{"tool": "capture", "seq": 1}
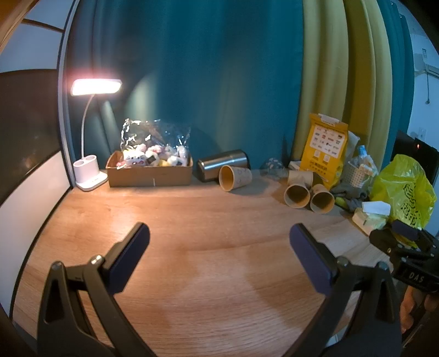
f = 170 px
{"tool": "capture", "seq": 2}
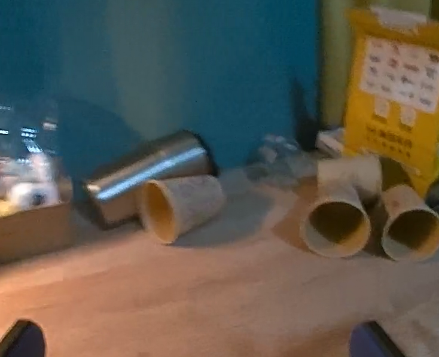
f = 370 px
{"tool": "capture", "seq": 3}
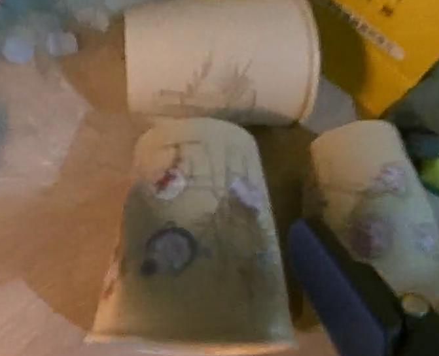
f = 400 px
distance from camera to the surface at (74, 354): 154 millimeters.
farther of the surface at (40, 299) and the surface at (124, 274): The surface at (40, 299).
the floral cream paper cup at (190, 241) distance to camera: 122 millimeters.
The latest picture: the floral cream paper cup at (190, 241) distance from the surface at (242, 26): 93 millimeters.
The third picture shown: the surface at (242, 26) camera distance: 161 millimeters.
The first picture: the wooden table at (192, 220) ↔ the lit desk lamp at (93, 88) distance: 415 millimeters.
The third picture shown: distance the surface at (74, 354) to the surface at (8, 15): 160 millimeters.
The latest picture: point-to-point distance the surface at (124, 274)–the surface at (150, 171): 39 millimeters.
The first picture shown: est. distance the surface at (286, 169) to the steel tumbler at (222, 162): 342 millimeters.
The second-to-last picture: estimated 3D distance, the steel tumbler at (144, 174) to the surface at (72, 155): 126 millimeters.
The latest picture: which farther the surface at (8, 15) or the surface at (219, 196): The surface at (8, 15).
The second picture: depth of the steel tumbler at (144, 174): 436 millimeters.
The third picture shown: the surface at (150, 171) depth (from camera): 141 millimeters.
